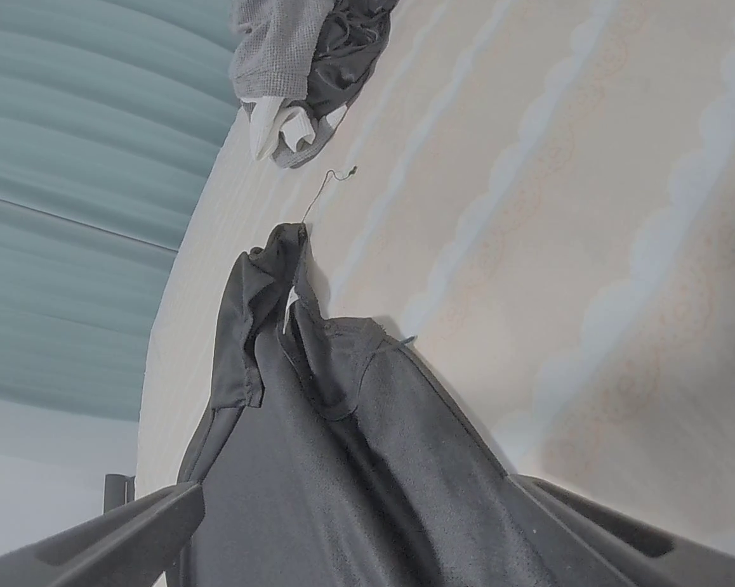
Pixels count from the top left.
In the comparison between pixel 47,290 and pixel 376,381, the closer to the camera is pixel 376,381.
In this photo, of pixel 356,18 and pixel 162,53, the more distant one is pixel 162,53.
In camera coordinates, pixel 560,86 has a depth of 13 cm.
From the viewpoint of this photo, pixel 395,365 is 16 cm away.
